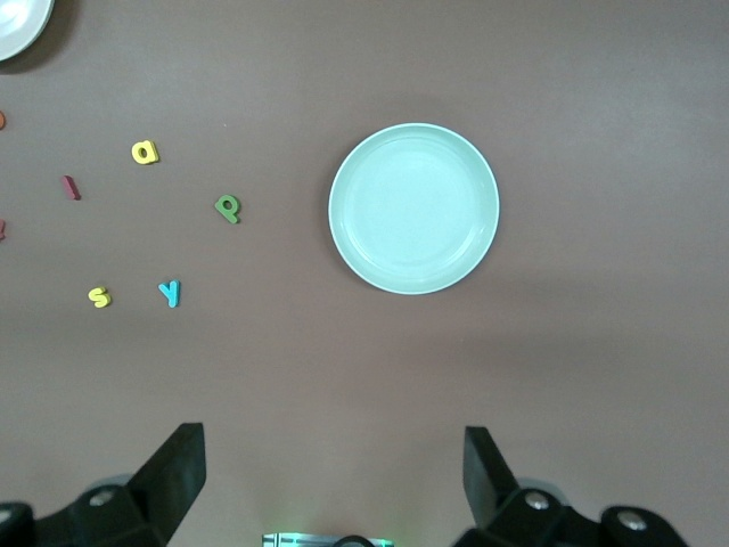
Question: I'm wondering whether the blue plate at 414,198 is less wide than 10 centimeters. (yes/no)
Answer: No

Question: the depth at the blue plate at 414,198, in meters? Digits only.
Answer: 0.528

